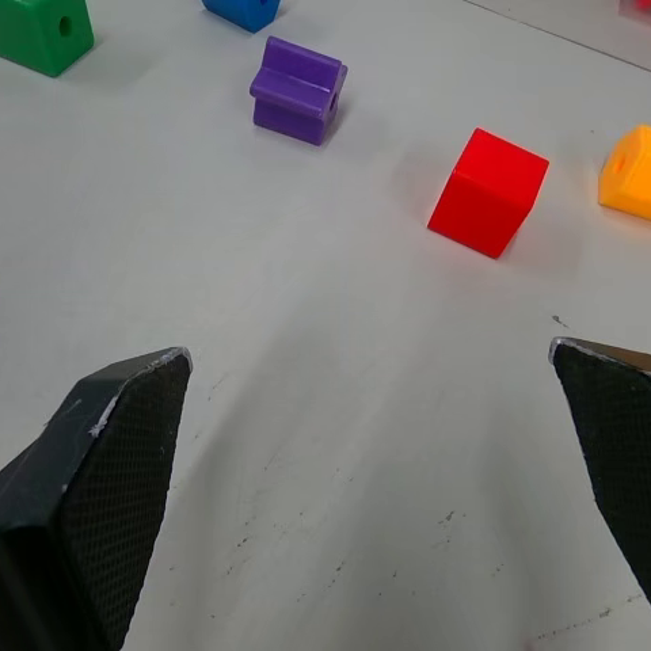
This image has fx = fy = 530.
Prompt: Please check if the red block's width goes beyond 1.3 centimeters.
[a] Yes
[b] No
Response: a

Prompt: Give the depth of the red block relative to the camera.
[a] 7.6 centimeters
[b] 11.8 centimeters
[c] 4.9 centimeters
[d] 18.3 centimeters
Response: d

